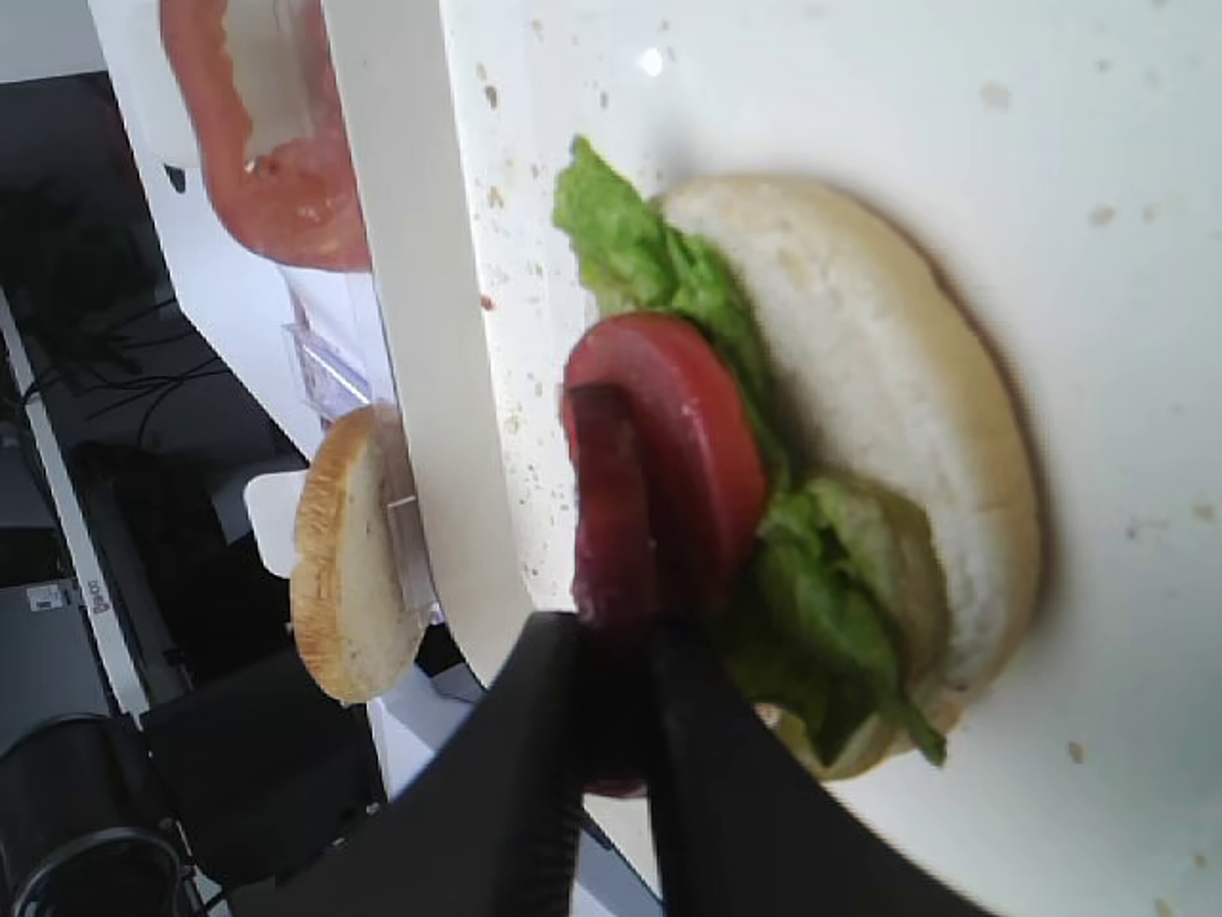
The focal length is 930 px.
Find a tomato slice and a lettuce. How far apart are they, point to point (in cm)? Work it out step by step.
Tomato slice: at (692, 449), depth: about 12.1 cm
Lettuce: at (812, 572), depth: about 12.0 cm
Difference across the image: about 2.2 cm
Depth difference = 12.1 - 12.0 = 0.1 cm
Total distance = sqrt(difference across the image^2 + depth difference^2) = sqrt(2.2^2 + 0.1^2) = 2.2 cm
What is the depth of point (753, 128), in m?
0.140
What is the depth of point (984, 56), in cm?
10.6
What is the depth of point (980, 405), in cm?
11.2
